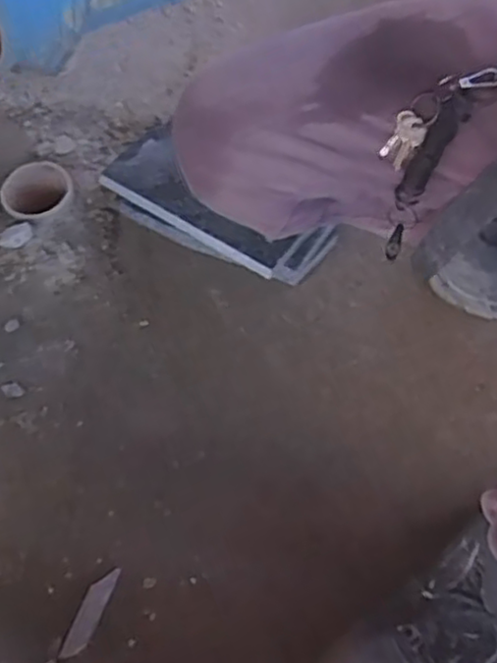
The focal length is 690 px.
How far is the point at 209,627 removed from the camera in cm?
59.0

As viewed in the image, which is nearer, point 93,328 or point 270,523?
point 270,523

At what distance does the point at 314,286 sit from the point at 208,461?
0.238 m

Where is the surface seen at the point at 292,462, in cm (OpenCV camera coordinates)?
(4.4, 12.9, 67.8)

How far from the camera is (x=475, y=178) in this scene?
50.8 centimetres

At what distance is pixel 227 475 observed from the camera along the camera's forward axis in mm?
669

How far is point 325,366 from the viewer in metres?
0.730

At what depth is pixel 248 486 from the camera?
66.4 centimetres

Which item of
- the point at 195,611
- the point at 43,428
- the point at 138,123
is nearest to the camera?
the point at 195,611

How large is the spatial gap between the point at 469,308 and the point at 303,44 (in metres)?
0.353

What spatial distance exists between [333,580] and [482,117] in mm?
403

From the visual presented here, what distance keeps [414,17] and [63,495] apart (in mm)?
512

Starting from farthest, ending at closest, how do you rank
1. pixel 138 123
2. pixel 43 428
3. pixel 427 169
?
pixel 138 123, pixel 43 428, pixel 427 169

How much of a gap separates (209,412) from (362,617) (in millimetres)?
243

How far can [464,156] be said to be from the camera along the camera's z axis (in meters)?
0.499

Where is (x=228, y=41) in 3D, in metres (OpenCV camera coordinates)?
(-0.029, -0.430, 1.018)

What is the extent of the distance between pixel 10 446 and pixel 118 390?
11.4 cm

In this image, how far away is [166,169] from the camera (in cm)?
77.5

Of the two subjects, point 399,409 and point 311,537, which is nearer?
point 311,537

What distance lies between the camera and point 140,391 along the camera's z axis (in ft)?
2.326

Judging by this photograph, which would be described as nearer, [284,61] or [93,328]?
[284,61]

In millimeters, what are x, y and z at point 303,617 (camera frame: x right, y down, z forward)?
(47, 243, 585)

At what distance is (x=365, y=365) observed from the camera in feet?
2.397
